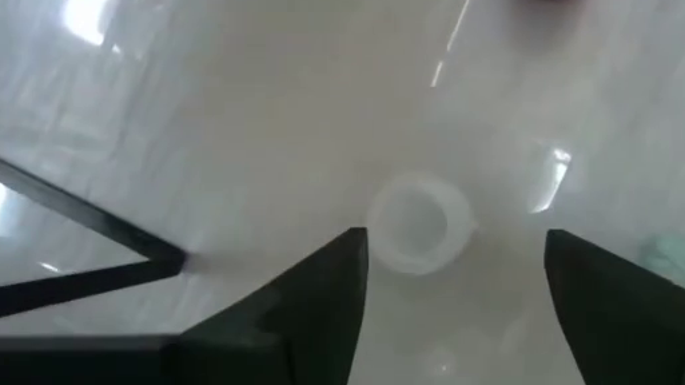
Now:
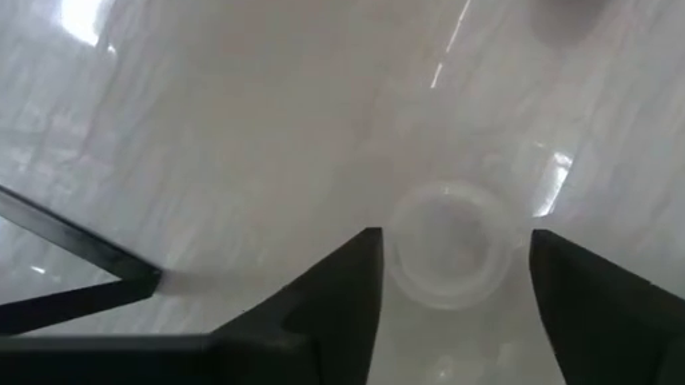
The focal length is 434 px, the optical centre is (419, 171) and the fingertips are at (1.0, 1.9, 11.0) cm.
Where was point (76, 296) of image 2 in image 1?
[112, 272]
